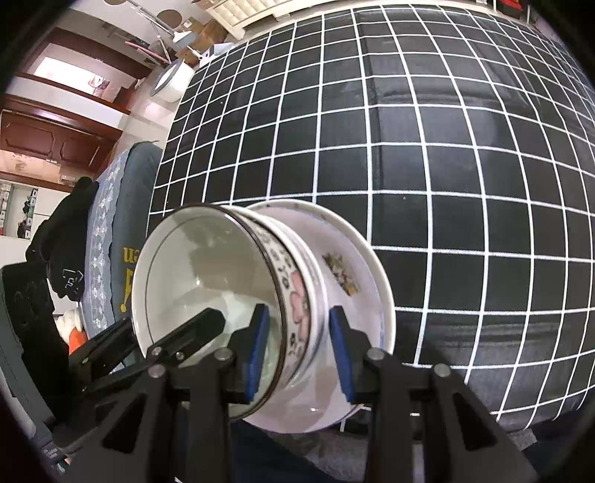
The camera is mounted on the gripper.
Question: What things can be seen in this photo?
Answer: There are stacked bowls, a pale dish with a floral design, a black gripper with blue tips, a table with a grid-patterned cover, a cushion and a brown wooden door.

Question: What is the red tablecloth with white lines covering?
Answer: The cloth with white lines is black rather than red, and it covers the table.

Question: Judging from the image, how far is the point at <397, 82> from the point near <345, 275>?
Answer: 207 millimetres

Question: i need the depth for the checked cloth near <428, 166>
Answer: 159 millimetres

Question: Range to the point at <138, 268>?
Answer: 110 millimetres

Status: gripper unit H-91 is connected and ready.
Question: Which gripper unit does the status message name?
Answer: The status message names gripper unit H-91.

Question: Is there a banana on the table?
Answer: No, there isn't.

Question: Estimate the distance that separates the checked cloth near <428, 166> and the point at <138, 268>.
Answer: 224 millimetres

